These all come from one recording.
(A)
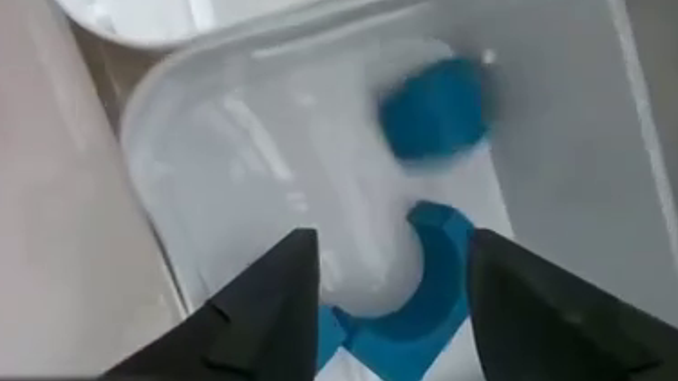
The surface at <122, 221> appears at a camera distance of 20.3 cm.
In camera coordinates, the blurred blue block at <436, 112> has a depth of 21.6 cm.
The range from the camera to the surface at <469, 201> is 24.0 cm.
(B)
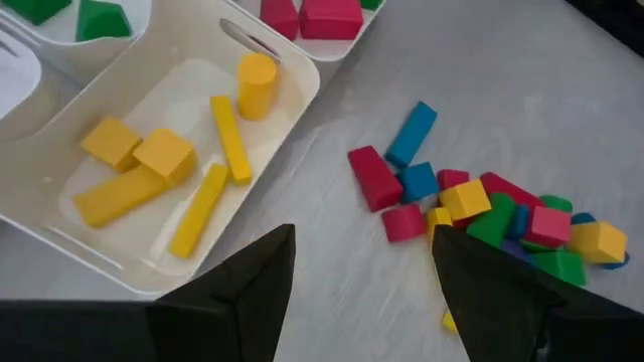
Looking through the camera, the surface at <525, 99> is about 41.1 cm away.
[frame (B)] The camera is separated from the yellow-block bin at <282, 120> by 31.2 cm.
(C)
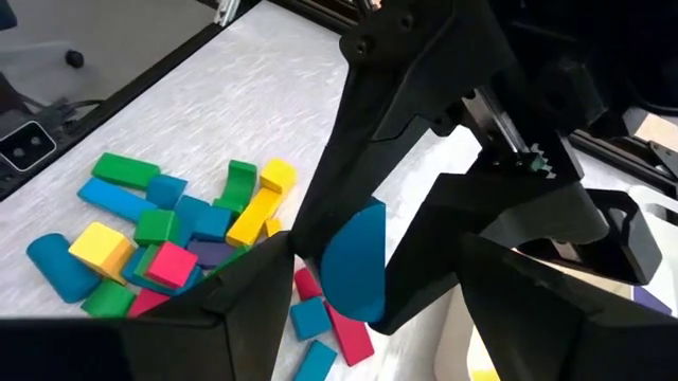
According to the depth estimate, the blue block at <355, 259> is 9.7 cm from the camera.
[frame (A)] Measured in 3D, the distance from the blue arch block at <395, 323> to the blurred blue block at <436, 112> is 8.0 cm.
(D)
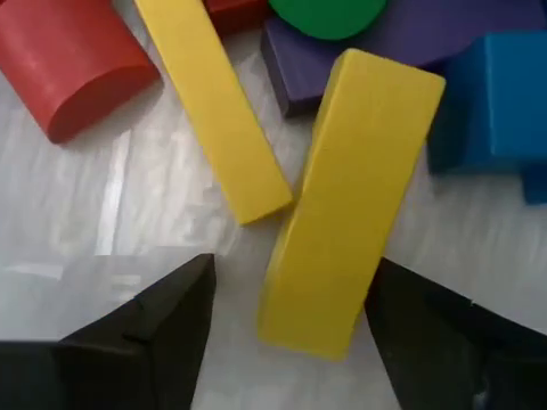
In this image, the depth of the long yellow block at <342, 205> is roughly 8.6 cm.
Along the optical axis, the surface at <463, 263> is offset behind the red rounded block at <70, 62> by 3.1 cm.
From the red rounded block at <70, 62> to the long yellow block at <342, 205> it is 7.5 cm.
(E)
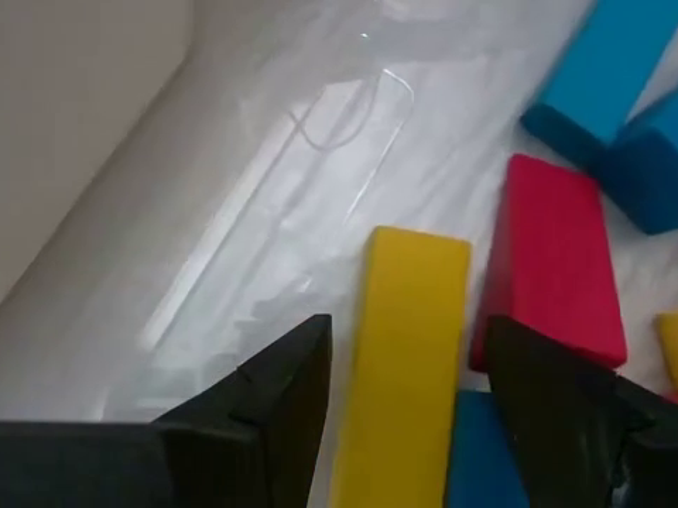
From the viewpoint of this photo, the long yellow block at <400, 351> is 11.0 cm away.
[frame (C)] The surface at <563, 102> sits 10.6 cm from the camera.
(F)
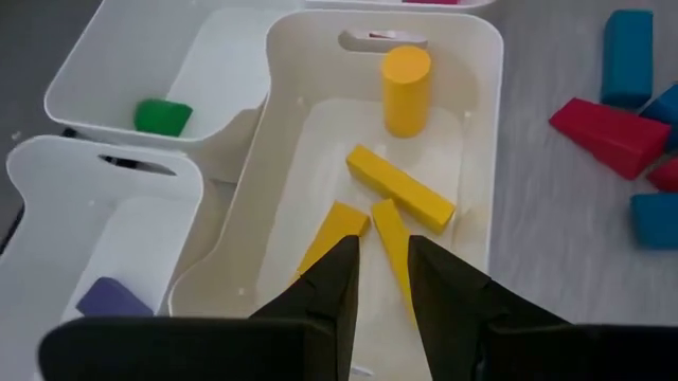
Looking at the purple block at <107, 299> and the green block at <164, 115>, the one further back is the green block.
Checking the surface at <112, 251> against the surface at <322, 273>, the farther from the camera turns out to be the surface at <112, 251>.
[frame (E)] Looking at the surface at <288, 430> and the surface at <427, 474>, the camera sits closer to the surface at <288, 430>.
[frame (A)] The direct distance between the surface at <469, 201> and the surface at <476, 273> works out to 14.6 cm.
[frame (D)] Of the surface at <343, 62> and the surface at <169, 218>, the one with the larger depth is the surface at <169, 218>.
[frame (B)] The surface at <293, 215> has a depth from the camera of 29.6 cm.
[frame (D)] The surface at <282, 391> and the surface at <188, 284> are 5.2 cm apart.
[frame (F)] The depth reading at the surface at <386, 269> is 22.5 cm.
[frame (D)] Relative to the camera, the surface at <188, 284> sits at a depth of 8.3 cm.
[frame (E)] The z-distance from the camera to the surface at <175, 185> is 12.7 cm.
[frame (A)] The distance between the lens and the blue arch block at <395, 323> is 22.0 cm.
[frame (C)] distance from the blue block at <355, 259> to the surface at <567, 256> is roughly 10.8 cm
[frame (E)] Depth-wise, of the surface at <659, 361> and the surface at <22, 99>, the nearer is the surface at <22, 99>.
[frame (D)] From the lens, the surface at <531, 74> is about 9.1 cm away.
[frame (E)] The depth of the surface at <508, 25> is 14.7 cm.
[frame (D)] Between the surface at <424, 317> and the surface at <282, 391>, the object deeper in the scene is the surface at <282, 391>.
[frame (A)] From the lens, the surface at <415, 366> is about 20.7 cm away.
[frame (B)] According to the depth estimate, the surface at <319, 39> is 34.8 cm from the camera.
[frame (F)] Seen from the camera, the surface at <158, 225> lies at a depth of 26.3 cm.
